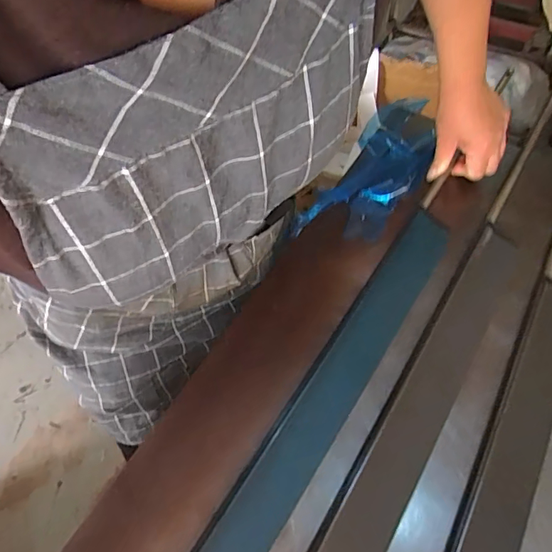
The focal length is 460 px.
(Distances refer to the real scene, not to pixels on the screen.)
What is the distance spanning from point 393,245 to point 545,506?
0.279 metres

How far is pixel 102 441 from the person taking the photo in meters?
1.139

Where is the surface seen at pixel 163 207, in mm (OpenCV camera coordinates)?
(-62, -38, 255)

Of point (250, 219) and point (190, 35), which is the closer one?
point (190, 35)

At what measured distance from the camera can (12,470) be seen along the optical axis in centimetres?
111.4

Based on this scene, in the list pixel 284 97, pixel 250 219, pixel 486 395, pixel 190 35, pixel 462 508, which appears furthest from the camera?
pixel 486 395

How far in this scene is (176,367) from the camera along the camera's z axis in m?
0.624

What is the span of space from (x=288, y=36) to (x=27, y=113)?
0.416 feet

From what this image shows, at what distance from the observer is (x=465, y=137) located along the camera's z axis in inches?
21.73

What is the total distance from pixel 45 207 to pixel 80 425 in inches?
43.81

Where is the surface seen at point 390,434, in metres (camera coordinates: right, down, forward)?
(0.108, 0.148, 0.432)

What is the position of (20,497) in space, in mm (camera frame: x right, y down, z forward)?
(-600, 521, 1086)

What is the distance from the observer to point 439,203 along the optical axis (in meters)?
0.571

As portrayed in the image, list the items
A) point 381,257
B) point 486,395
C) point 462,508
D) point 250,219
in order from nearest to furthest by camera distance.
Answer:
point 250,219
point 462,508
point 486,395
point 381,257

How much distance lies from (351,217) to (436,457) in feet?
0.915

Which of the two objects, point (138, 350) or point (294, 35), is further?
point (138, 350)

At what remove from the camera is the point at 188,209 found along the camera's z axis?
270 mm

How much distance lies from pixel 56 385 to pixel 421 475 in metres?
1.100

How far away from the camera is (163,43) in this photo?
0.196 metres

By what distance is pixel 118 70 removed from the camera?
0.627ft

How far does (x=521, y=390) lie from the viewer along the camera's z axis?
0.427 m

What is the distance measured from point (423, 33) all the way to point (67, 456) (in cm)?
116.7

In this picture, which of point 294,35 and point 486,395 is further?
point 486,395
